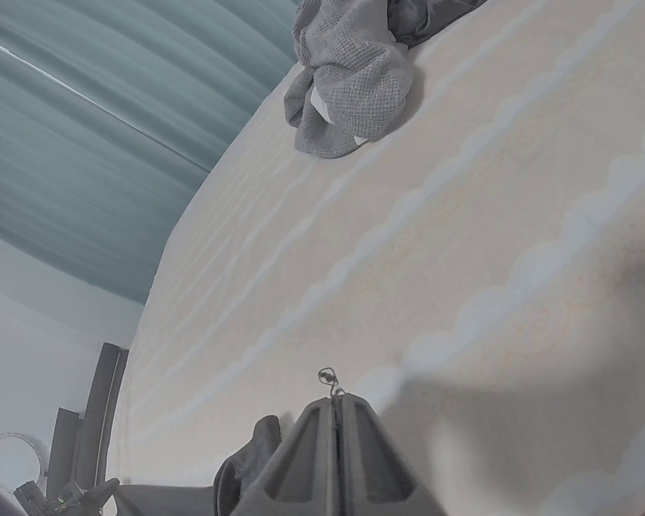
the spot at pixel [413, 237] depth from viewpoint: 5.5 inches
the spot at pixel [308, 351] range from camera: 6.4 inches
sensor-to-spot at pixel [169, 150] distance: 53.1 inches
